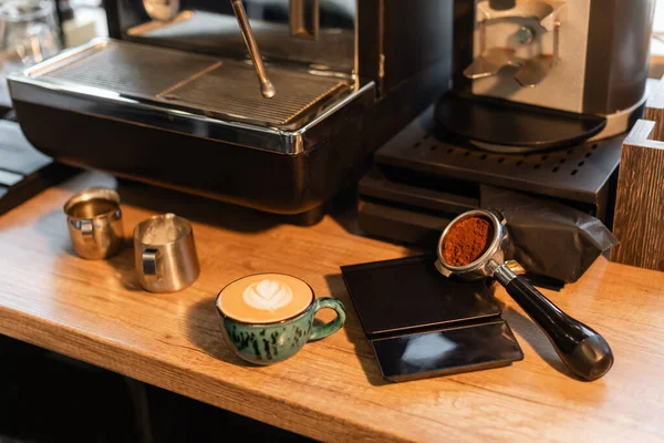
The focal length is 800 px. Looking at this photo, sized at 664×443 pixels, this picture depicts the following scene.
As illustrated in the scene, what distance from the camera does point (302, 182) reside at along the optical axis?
0.83 meters

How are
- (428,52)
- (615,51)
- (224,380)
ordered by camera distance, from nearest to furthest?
(224,380) < (615,51) < (428,52)

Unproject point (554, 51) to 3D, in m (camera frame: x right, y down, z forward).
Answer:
(0.24, -0.18, 0.87)

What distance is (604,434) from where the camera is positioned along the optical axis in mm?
637

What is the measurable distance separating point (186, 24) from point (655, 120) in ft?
1.86

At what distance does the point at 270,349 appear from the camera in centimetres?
70

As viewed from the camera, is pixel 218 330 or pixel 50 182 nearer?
pixel 218 330

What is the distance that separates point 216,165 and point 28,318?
0.24 m

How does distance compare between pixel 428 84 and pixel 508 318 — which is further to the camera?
pixel 428 84

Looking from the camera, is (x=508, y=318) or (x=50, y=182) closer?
(x=508, y=318)

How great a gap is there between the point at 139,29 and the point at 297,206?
367 mm

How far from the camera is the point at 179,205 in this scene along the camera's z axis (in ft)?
3.33

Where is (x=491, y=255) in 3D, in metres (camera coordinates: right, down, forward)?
(0.15, 0.03, 0.76)

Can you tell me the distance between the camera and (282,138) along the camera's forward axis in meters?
0.79

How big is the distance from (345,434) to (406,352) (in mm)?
94

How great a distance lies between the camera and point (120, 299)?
828 millimetres

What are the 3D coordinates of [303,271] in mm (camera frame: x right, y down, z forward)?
(-30, 54, 865)

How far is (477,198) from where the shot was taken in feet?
2.81

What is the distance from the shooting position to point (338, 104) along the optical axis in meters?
0.86

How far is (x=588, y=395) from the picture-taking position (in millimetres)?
677

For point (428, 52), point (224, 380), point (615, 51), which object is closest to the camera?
point (224, 380)

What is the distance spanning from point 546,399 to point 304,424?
0.67ft

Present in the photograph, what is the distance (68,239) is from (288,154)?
312 mm
